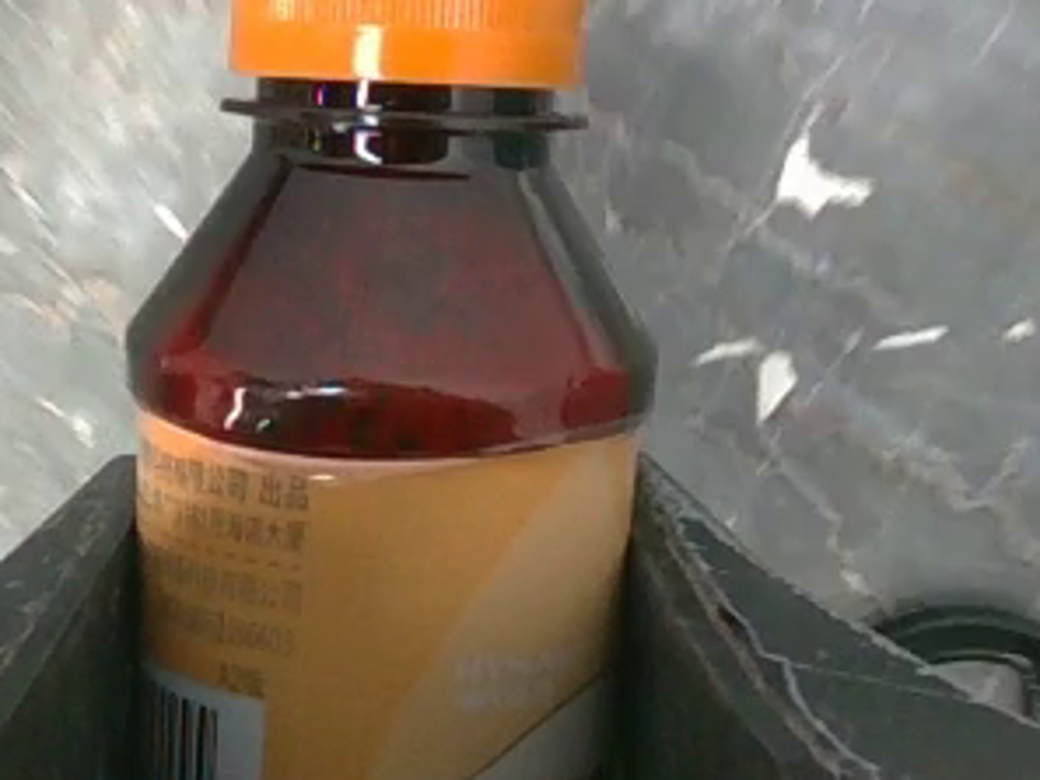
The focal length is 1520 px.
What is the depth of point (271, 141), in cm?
11.8
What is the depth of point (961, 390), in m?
0.18
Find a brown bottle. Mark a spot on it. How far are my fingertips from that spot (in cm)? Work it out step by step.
Where the fingertips would meet: pixel (382, 483), depth ~ 15.0 cm
Brown bottle: pixel (390, 358), depth ~ 10.8 cm
Forward = object depth - fingertip depth = 10.8 - 15.0 = -4.2 cm
Right of the fingertips ~ 0.1 cm
Down from the fingertips ~ -1.3 cm
Distance = sqrt(forward**2 + right**2 + down**2) = sqrt((-4.2)**2 + 0.1**2 + (-1.3)**2) = 4.4 cm
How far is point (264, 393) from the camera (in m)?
0.11
